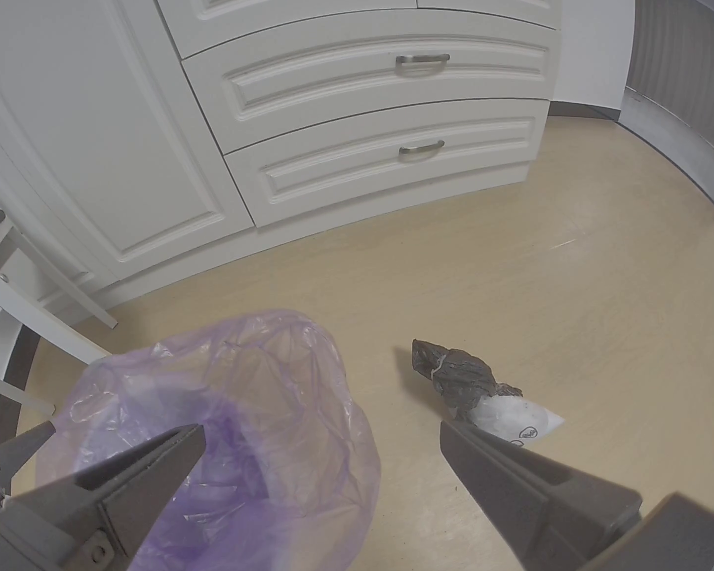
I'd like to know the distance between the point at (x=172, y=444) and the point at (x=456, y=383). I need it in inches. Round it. The straight-line distance between the point at (x=172, y=444) and the point at (x=456, y=383) is 12 inches.
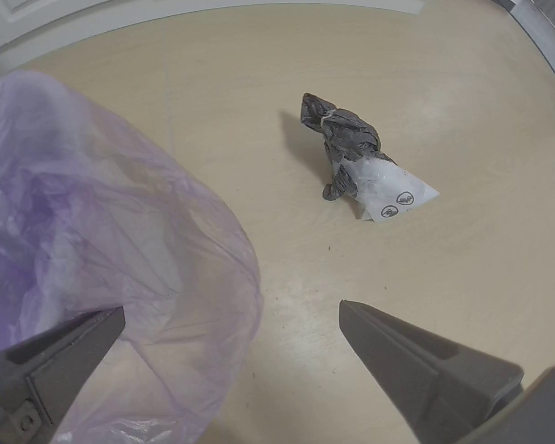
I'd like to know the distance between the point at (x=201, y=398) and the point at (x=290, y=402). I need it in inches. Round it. The straight-line distance between the point at (x=201, y=398) and the point at (x=290, y=402) is 5 inches.
